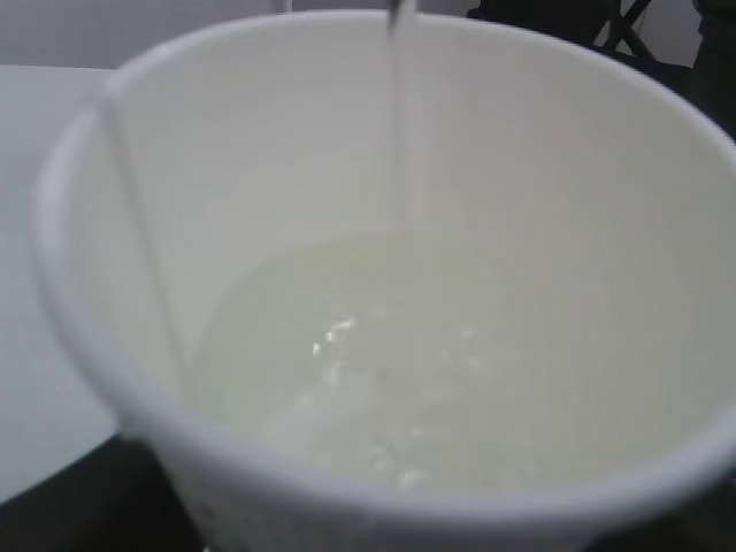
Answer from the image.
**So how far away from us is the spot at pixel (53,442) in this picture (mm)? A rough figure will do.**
229 millimetres

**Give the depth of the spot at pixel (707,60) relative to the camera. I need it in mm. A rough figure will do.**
343 millimetres

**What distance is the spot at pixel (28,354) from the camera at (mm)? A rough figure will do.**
264 millimetres

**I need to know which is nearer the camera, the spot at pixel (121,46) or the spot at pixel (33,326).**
the spot at pixel (33,326)

